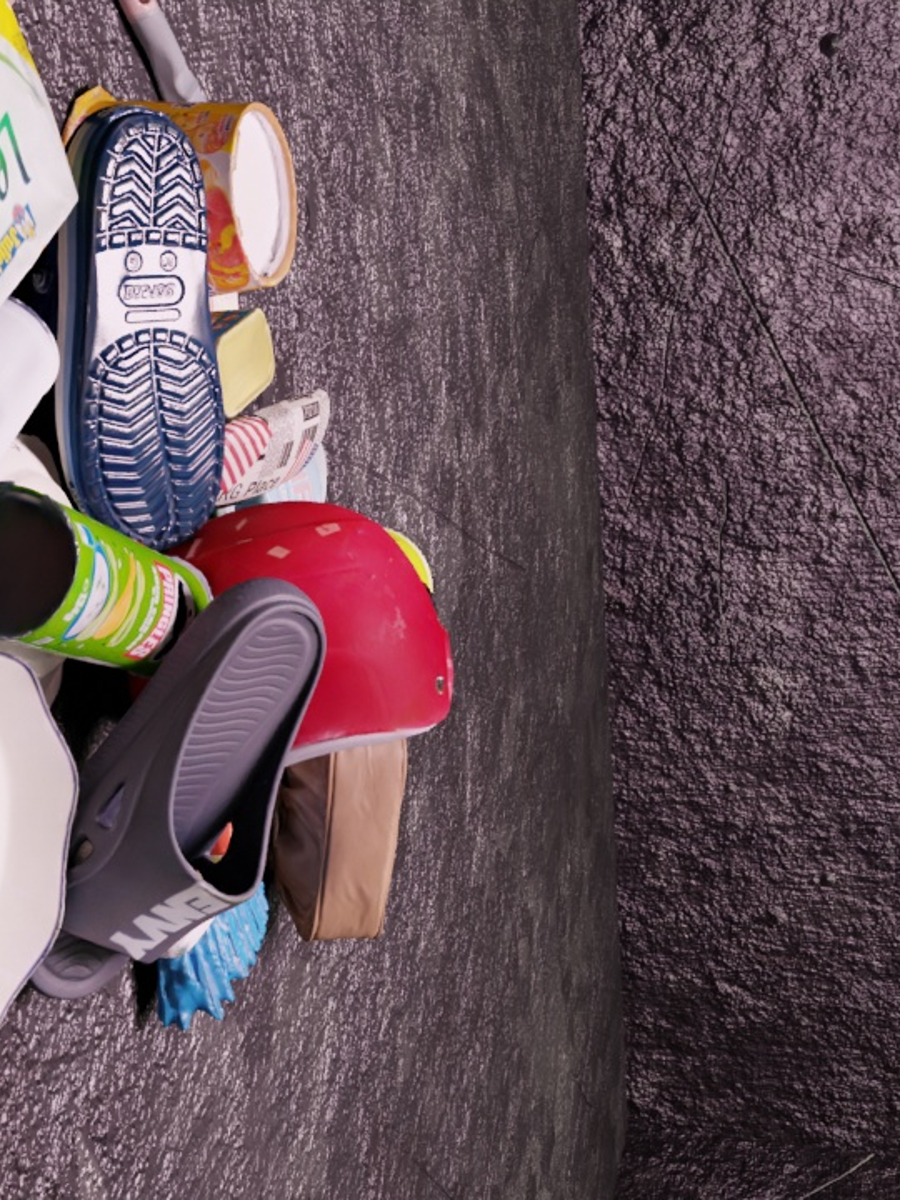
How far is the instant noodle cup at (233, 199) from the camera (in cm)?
94.0
